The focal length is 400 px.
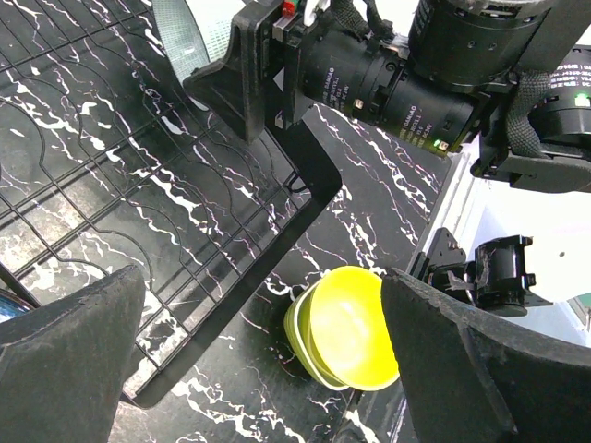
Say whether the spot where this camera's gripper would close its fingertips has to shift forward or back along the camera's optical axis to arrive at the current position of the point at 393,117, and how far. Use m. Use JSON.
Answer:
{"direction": "forward", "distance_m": 0.104}

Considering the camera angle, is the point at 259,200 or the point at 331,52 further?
the point at 259,200

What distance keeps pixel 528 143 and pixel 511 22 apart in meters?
0.075

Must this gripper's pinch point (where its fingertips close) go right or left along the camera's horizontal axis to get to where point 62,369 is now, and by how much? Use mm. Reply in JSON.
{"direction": "left", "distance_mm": 40}

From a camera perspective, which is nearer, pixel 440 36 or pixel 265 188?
pixel 440 36

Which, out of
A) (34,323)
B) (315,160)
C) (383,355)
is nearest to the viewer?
(34,323)

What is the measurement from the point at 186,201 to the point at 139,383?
0.165 metres

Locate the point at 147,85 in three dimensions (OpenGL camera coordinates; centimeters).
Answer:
(-14.5, 13.3, -38.0)

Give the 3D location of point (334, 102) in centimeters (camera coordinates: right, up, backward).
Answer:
(2.5, 7.8, -26.6)

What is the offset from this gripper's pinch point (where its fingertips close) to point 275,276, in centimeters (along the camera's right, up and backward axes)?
(-0.9, -3.9, -27.2)

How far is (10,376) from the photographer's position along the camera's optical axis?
0.223 feet

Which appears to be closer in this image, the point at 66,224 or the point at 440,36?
the point at 440,36

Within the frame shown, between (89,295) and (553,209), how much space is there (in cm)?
83.4

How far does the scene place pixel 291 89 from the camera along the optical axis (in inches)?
10.38

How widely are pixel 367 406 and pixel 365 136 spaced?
35.3cm

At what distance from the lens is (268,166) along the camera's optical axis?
1.480ft

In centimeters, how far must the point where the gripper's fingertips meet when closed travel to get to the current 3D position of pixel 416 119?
15.3

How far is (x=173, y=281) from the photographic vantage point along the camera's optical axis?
0.350m

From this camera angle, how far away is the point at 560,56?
20.4 cm

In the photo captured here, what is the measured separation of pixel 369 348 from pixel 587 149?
0.850 feet

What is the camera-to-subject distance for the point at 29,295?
27.7cm

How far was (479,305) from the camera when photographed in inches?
19.60

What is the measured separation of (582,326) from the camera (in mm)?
888

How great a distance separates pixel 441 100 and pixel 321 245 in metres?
0.261

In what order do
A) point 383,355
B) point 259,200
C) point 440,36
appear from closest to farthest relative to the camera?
point 440,36
point 383,355
point 259,200

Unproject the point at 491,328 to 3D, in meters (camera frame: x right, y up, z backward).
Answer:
(0.043, -0.024, -0.091)

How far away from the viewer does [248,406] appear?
1.198 feet
